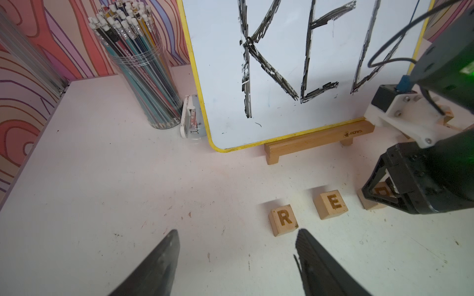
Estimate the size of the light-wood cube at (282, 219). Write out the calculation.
Actual size ≈ 3.4 cm
Edges: (270, 224), (294, 216)
Size in the image = sqrt((294 - 270)^2 + (224 - 216)^2) = 25 px
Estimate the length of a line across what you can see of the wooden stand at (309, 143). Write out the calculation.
Actual size ≈ 19.0 cm
Edges: (266, 154), (374, 128)
Size in the image = sqrt((374 - 266)^2 + (154 - 128)^2) = 111 px
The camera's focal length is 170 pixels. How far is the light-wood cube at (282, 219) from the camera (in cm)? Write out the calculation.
Distance = focal length * actual size / size in the image = 170 * 3.4 / 25 = 23.1 cm
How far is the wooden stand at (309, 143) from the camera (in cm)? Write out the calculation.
Distance = focal length * actual size / size in the image = 170 * 19.0 / 111 = 29.1 cm
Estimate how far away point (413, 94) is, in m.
0.202
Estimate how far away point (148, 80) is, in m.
0.270
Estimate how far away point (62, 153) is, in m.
0.321
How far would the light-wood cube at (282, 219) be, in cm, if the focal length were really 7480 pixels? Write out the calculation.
Distance = focal length * actual size / size in the image = 7480 * 3.4 / 25 = 1017.3 cm
